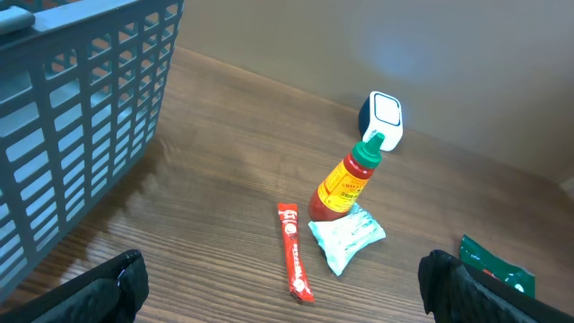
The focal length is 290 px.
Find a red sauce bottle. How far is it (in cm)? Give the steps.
Location: (335, 196)
Edges: (335, 169), (363, 188)
Size in the image = sqrt((363 - 335)**2 + (188 - 169)**2) = 34 px
Physical size ~ 4.9 cm
Distance from the camera = focal length * physical size / size in the image = 290 * 4.9 / 34 = 41.8 cm
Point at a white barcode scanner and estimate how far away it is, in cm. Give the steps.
Location: (381, 113)
Edges: (361, 111), (402, 130)
Size in the image = sqrt((402 - 361)**2 + (130 - 111)**2) = 45 px
Physical size ~ 11.0 cm
Distance from the camera = focal length * physical size / size in the image = 290 * 11.0 / 45 = 70.9 cm
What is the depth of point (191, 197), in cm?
43.1
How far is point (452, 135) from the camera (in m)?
0.850
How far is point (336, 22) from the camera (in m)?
0.664
